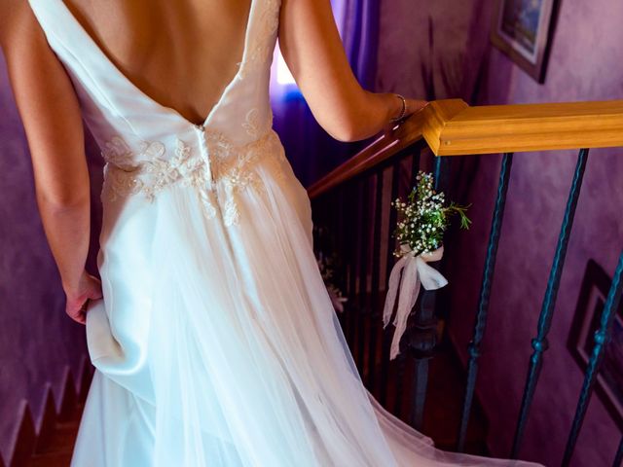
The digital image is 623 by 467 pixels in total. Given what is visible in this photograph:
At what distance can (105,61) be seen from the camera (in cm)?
121

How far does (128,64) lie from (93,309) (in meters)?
0.69

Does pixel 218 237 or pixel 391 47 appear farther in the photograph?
pixel 391 47

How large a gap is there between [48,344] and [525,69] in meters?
2.57

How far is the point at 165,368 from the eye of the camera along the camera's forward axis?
1.40m

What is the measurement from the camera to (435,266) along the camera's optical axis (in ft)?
4.82

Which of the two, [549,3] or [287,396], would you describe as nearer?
[287,396]

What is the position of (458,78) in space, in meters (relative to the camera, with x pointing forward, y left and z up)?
(3.89, -0.89, 0.94)

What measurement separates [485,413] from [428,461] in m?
2.51

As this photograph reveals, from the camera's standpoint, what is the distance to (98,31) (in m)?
1.20

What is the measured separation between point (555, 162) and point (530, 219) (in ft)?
1.23

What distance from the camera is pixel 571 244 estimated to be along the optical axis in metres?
2.82

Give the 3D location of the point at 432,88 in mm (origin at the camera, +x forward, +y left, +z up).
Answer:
(3861, -728, 874)

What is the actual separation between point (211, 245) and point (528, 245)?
7.40 ft

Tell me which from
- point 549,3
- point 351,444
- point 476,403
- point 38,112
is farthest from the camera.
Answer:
point 476,403

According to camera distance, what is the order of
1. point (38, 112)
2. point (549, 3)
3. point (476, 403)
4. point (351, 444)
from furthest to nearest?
point (476, 403), point (549, 3), point (351, 444), point (38, 112)

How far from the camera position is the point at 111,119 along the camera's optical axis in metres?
1.31

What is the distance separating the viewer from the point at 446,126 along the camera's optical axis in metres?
1.20

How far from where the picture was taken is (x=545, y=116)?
1.20 m

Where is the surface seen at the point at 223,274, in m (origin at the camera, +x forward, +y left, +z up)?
(1.41, 0.19, -0.09)

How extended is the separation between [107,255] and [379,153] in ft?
2.35

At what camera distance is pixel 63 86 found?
1.24 metres

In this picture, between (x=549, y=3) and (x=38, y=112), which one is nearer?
(x=38, y=112)
